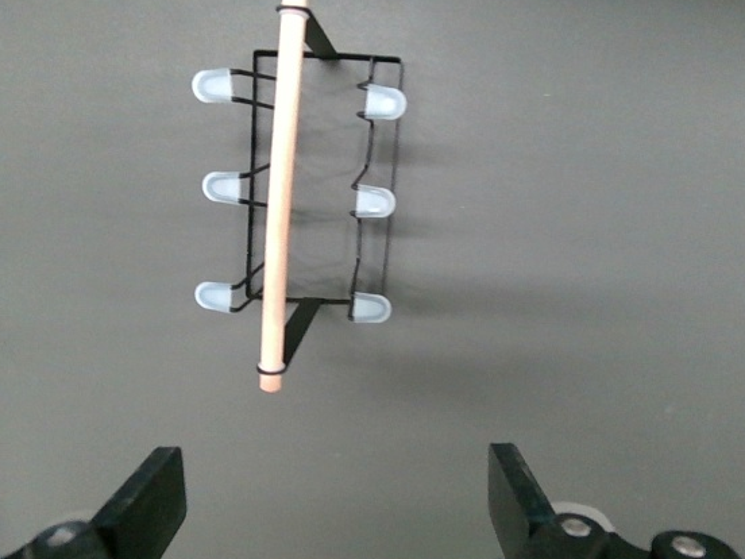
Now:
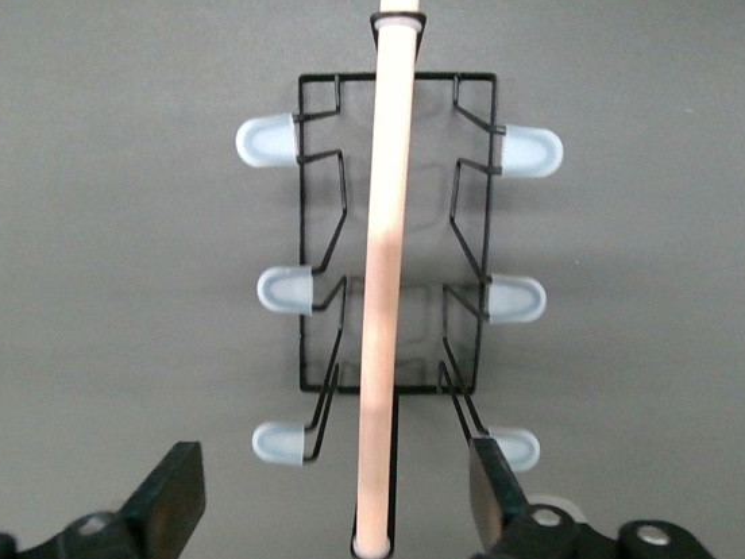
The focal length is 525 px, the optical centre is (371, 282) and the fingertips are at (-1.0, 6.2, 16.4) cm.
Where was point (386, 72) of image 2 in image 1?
[283, 47]
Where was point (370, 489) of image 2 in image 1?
[270, 321]
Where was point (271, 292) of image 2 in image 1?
[213, 189]
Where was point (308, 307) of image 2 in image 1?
[236, 200]
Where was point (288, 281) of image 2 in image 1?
[225, 181]
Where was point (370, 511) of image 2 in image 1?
[270, 337]
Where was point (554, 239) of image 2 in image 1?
[444, 188]
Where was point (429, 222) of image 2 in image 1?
[351, 169]
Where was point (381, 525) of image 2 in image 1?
[278, 348]
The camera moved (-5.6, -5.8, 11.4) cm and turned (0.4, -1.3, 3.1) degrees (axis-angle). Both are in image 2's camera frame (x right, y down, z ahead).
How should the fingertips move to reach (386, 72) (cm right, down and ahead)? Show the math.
Match in image 1: (283, 47)
Lens distortion: small
With the camera's turn undone = (283, 47) rotated by (-0.4, 1.3, -3.1) degrees = (283, 57)
Parallax in x = 283 - 386 = -103 px
Pixels from centre = 283 - 371 = -88 px
Depth = (focal length * move right - pixels from centre * move ahead) / parallax = (525 * (-5.6) - (-88) * 11.4) / (-103) = (-2940 - (-1003.2)) / (-103) = -1936.8 / (-103) = 18.8 cm
Right of the camera = (x - centre x) * depth / focal length = (386 - 371) * 18.8 / 525 = 0.5 cm
Down from the camera = (y - centre y) * depth / focal length = (72 - 282) * 18.8 / 525 = -7.5 cm
From the fingertips = (right, down, depth) - fingertips = (0.5, -7.5, 18.8) - (-1.0, 6.2, 16.4) = (1.5, -13.7, 2.4) cm
If I closed now, would that point be between the fingertips? no
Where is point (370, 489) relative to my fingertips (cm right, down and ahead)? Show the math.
Match in image 1: (270, 321)
Lens distortion: small
With the camera's turn undone = (270, 321) rotated by (-0.4, 1.3, -3.1) degrees = (285, 330)
Parallax in y = 330 - 489 = -159 px
Pixels from centre = 330 - 282 = 48 px
Depth = (focal length * move down - pixels from centre * move ahead) / parallax = (525 * (-5.8) - 48 * 11.4) / (-159) = (-3045 - 547.2) / (-159) = -3592.2 / (-159) = 22.6 cm
Right of the camera = (x - centre x) * depth / focal length = (370 - 371) * 22.6 / 525 = 0.0 cm
Down from the camera = (y - centre y) * depth / focal length = (489 - 282) * 22.6 / 525 = 8.9 cm
From the fingertips = (right, down, depth) - fingertips = (0.0, 8.9, 22.6) - (-1.0, 6.2, 16.4) = (1.0, 2.7, 6.2) cm
If I closed now, would that point be between the fingertips? no
